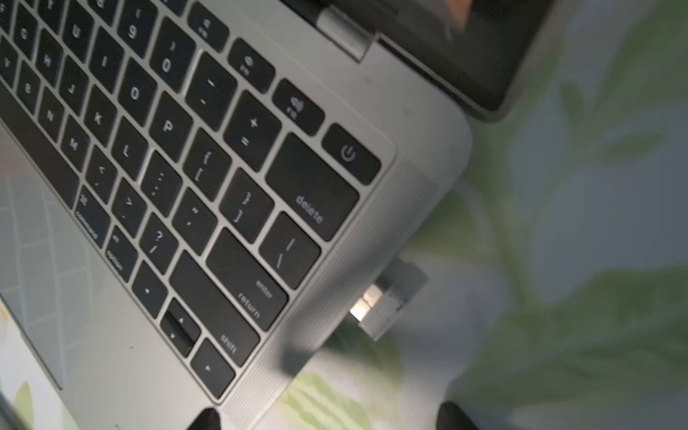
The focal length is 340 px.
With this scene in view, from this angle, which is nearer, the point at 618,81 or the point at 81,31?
the point at 618,81

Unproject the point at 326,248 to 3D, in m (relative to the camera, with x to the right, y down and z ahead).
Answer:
(-0.005, 0.009, 0.096)

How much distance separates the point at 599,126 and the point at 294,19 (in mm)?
73

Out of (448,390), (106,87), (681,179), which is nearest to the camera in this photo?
(681,179)

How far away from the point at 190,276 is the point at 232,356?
0.03 meters

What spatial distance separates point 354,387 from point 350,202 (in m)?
0.06

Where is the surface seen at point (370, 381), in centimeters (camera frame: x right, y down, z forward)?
(0.8, 4.7, 10.5)

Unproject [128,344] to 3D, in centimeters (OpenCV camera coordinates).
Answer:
(-9.6, 5.4, 14.4)

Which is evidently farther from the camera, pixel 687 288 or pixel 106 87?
pixel 106 87

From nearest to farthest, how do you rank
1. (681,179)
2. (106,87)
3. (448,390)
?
(681,179)
(448,390)
(106,87)

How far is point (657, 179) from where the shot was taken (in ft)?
0.24

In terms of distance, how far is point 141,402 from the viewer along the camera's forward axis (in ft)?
0.48

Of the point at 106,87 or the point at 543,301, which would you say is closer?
the point at 543,301

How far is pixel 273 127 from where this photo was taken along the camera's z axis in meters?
0.10

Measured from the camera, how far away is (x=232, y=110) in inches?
4.02

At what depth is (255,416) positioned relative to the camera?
0.12m

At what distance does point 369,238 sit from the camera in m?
0.09

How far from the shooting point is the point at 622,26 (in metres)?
0.07

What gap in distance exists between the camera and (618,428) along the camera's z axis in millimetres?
81

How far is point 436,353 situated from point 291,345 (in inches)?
1.71

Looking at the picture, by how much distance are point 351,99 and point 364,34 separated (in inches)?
0.56

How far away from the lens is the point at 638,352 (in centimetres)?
7.8

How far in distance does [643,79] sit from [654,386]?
6.0cm
